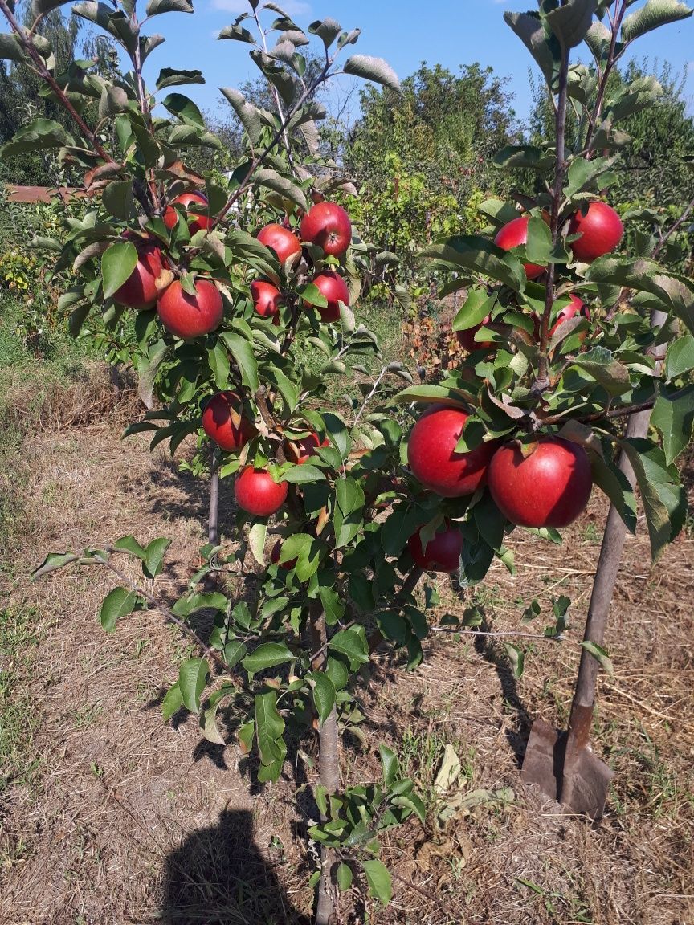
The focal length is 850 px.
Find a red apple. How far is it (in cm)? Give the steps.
Position in the image: (541, 482)
Opposite edges: (489, 486), (592, 479)
Size in pixels = √((592 - 489)² + (486 - 479)²) = 103 px
Physical size ≈ 8.3 cm
Distance from the camera = focal length · physical size / size in pixels = 850 · 8.3 / 103 = 68.5 cm
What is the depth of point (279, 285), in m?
1.007
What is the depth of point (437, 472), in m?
0.722
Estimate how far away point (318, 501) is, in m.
0.934
